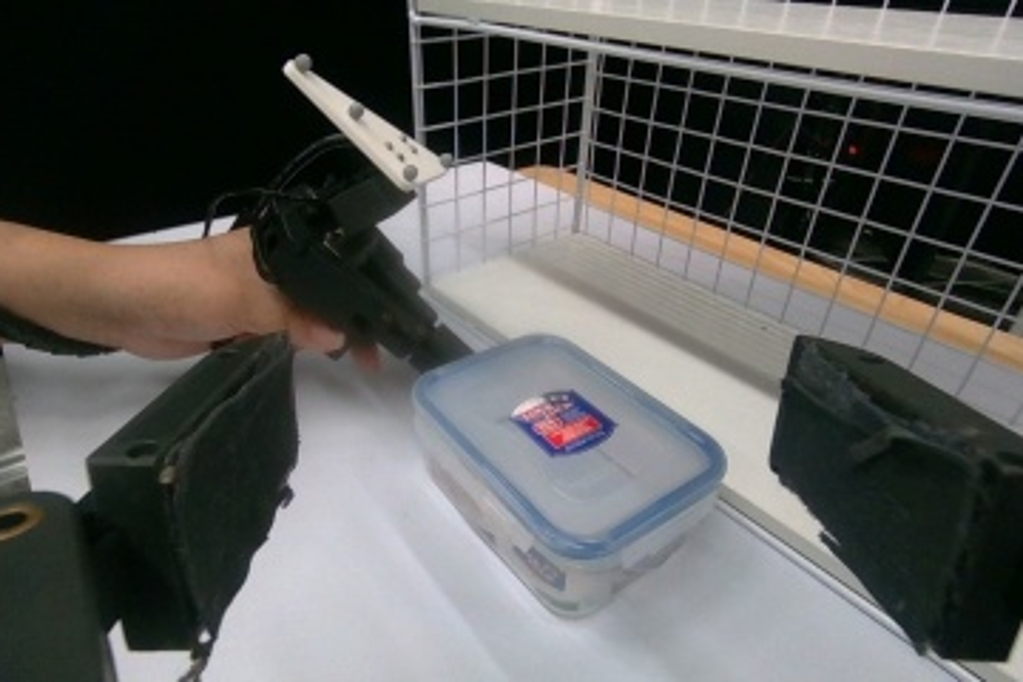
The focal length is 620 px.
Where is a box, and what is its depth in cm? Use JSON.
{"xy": [578, 473], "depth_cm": 23.5}
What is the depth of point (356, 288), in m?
0.29
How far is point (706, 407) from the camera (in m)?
0.33
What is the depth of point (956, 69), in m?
0.18
